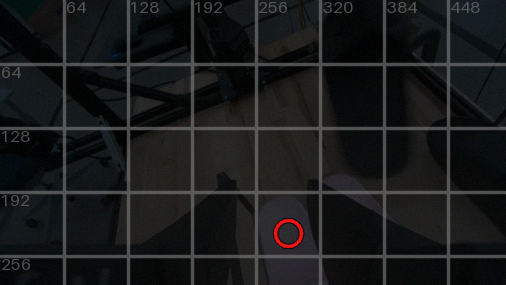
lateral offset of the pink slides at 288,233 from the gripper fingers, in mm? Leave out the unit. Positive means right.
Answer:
+43
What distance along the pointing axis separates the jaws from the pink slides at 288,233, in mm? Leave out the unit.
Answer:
195
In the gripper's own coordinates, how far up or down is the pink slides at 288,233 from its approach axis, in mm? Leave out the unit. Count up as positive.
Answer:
-186
